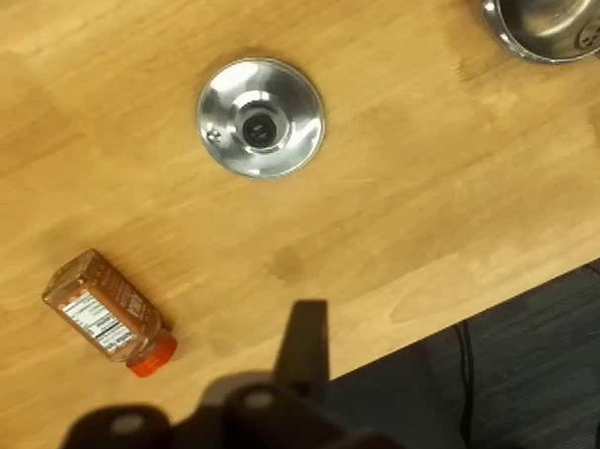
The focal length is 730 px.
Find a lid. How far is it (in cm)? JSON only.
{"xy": [164, 347], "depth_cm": 61.7}
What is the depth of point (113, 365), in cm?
64.9
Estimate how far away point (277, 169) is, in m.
0.567
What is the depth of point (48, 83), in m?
0.524
